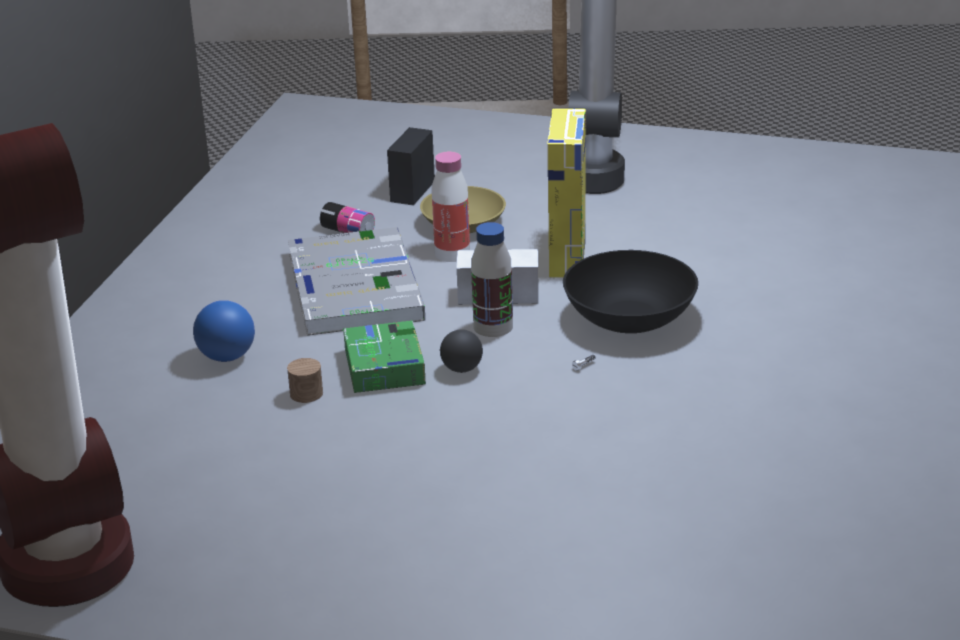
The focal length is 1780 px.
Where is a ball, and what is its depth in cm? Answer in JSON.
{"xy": [223, 331], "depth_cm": 189.6}
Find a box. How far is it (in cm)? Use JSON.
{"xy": [384, 356], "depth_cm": 188.4}
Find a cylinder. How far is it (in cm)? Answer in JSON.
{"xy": [305, 380], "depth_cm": 184.8}
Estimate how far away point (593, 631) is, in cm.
153.5
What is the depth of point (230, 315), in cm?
190.3
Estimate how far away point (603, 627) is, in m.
1.54
